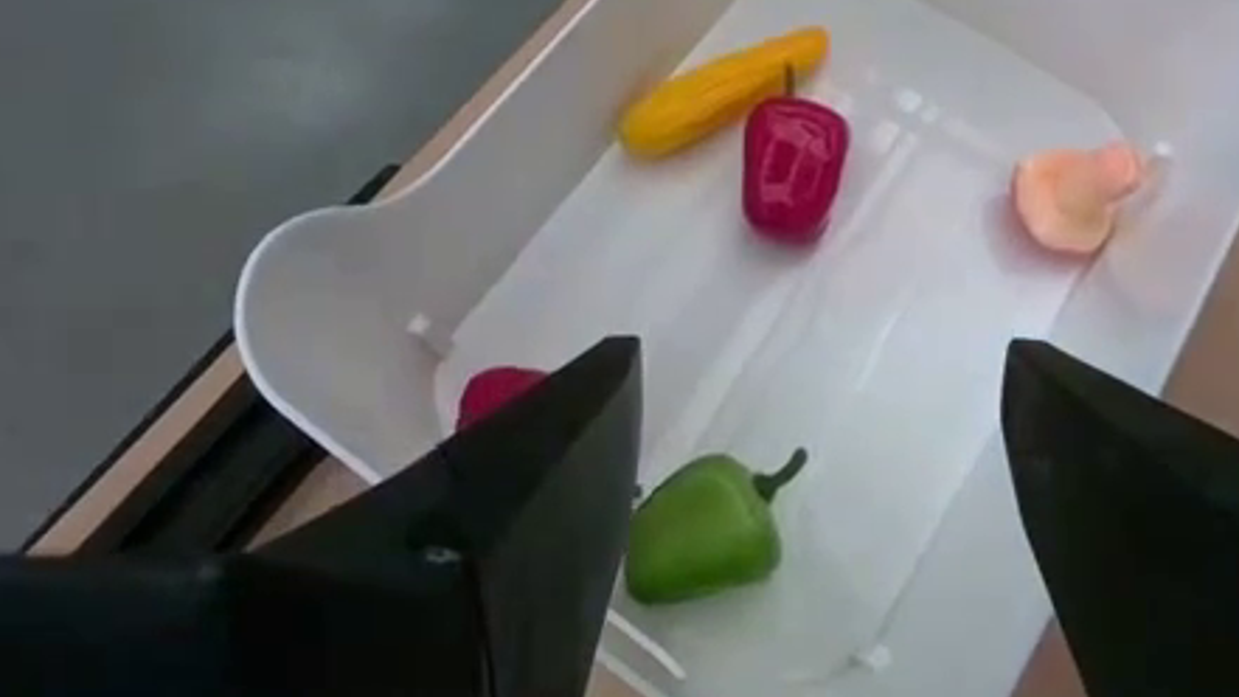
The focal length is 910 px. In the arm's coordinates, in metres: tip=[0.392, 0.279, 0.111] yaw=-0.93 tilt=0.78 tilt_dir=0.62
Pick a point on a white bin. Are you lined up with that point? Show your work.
White bin: pixel (1032, 40)
Where the gripper would land if lowered vertically: (784, 504)
Error right in the picture: about 0.072 m
Error up in the picture: about 0.126 m
Picture right, in the arm's axes = (cos(yaw), sin(yaw)) = (cos(-0.93), sin(-0.93)) = (0.598, -0.802)
Picture up, in the arm's axes = (-sin(yaw), cos(yaw)) = (0.802, 0.598)
Move = error right * picture right + error up * picture up = 0.072 * (0.598, -0.802) + 0.126 * (0.802, 0.598) = (0.144, 0.018) m
Target = tip + move = (0.392, 0.279) + (0.144, 0.018) = (0.536, 0.297) m
Length of the move = sqrt(0.144^2 + 0.018^2) = 0.145 m
Lined up (within 0.02 m)? 0.145 >= 0.02, so no
